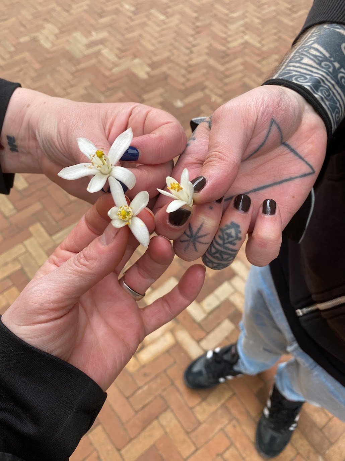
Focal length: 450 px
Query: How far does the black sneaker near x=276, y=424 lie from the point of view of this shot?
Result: 121.4 centimeters.
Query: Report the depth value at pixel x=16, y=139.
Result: 99.4 centimeters.
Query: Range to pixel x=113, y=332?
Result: 84.5 centimeters.
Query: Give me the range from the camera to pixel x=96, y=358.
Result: 79.7 centimeters.
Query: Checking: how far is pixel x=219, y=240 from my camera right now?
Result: 81.1 centimeters.
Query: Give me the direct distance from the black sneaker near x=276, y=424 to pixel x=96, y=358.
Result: 65.6 centimeters.
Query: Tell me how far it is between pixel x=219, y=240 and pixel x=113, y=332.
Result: 26.3 centimeters.
